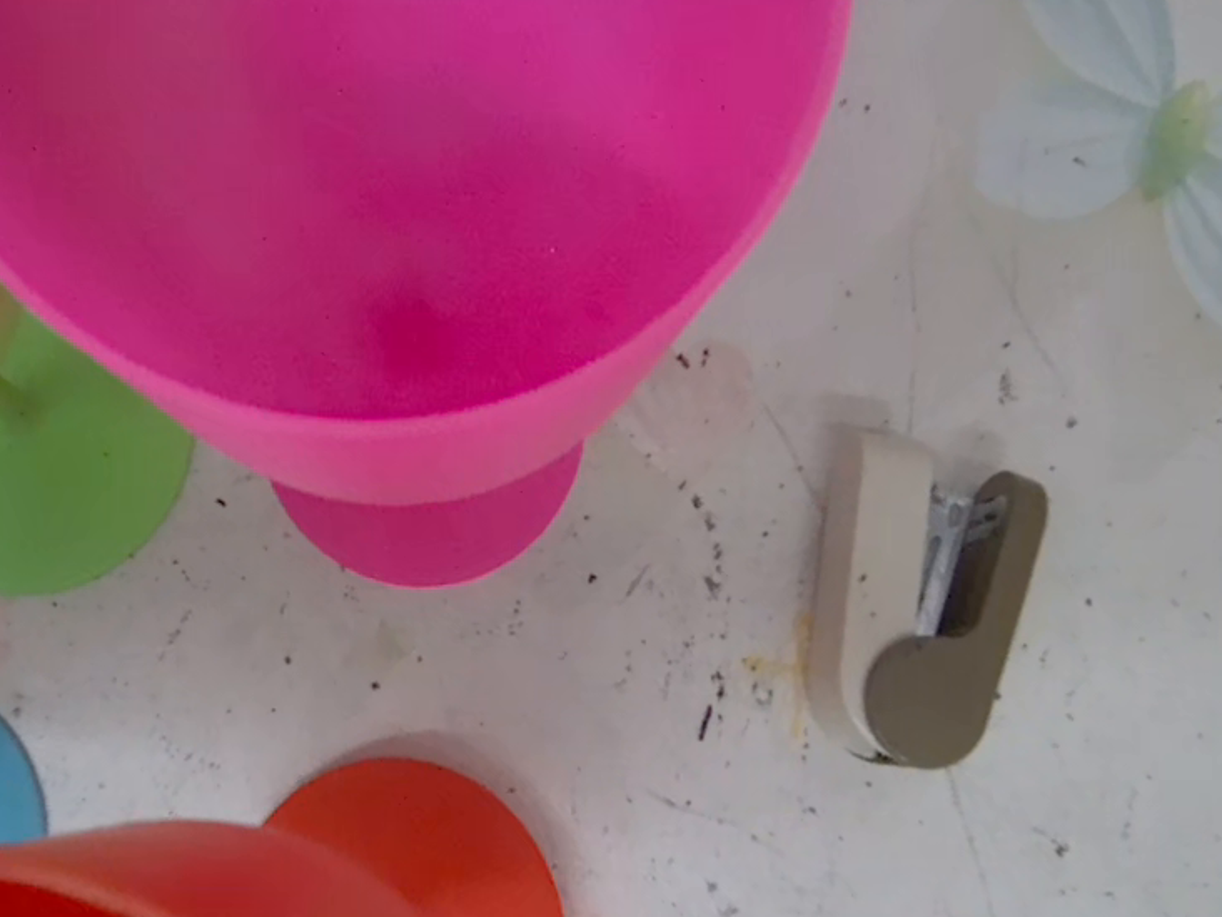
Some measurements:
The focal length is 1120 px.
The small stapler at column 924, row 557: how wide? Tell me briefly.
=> About 4.1 cm.
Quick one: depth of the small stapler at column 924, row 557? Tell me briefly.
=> 23.8 cm.
